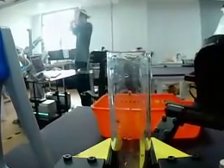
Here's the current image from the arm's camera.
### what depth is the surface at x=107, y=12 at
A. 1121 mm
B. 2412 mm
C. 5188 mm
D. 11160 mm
C.

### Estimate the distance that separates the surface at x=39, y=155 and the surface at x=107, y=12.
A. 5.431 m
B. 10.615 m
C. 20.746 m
A.

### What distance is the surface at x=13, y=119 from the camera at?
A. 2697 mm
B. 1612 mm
A.

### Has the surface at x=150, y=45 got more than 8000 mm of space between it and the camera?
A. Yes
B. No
B.

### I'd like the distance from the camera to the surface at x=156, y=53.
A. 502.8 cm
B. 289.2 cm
A.

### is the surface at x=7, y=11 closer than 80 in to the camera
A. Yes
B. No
B.

